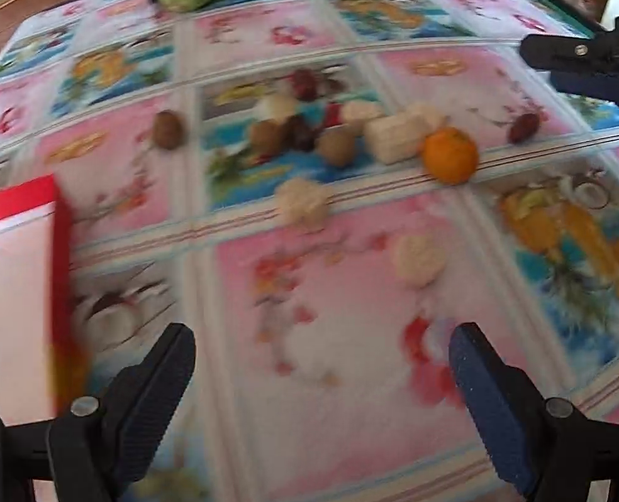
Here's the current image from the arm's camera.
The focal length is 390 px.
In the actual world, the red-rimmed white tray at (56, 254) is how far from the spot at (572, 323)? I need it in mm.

Looks like 256 millimeters.

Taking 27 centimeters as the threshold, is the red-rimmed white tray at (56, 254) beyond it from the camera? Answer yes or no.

no

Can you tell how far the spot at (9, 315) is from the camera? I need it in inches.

The spot at (9, 315) sits about 6.4 inches away.

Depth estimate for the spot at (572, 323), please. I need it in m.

Looks like 0.154 meters.

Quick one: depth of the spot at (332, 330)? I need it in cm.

Estimated at 16.3 centimeters.

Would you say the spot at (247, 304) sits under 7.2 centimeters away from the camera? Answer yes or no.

no

